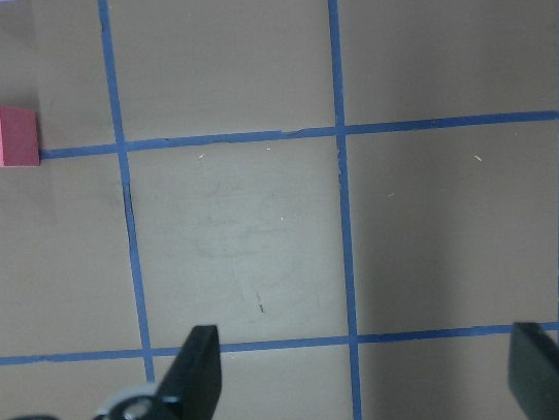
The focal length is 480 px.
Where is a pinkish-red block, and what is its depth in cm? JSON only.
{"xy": [14, 146], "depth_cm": 49.1}
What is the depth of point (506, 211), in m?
0.535
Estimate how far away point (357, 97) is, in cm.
51.9
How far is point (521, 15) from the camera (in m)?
0.504
